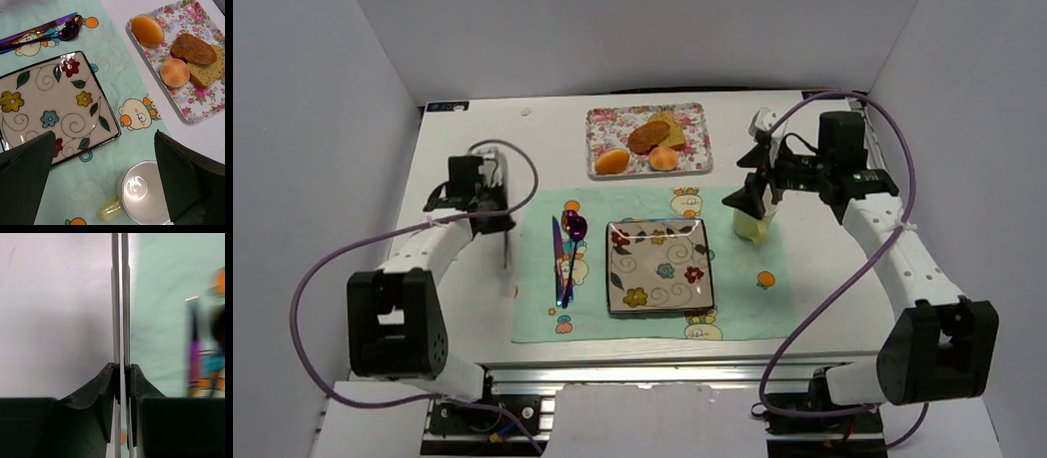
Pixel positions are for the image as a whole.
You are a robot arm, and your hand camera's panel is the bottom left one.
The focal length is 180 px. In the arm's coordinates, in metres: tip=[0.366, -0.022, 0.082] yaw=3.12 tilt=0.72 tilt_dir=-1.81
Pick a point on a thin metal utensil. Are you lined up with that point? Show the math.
Thin metal utensil: at (125, 303)
Going straight down, the gripper lands at: (115, 351)
Error right in the image: about 0.012 m
Error up in the image: about 0.054 m
Image right, in the arm's axes = (cos(yaw), sin(yaw)) = (cos(3.12), sin(3.12)) = (-1.000, 0.022)
Image up, in the arm's axes = (-sin(yaw), cos(yaw)) = (-0.022, -1.000)
Move = error right * image right + error up * image up = 0.012 * (-1.000, 0.022) + 0.054 * (-0.022, -1.000) = (-0.013, -0.054) m
Target = tip + move = (0.366, -0.022) + (-0.013, -0.054) = (0.353, -0.076) m
Distance to move = sqrt((-0.013)^2 + (-0.054)^2) = 0.056 m
Lined up (within 0.02 m)? 0.056 >= 0.02, so no
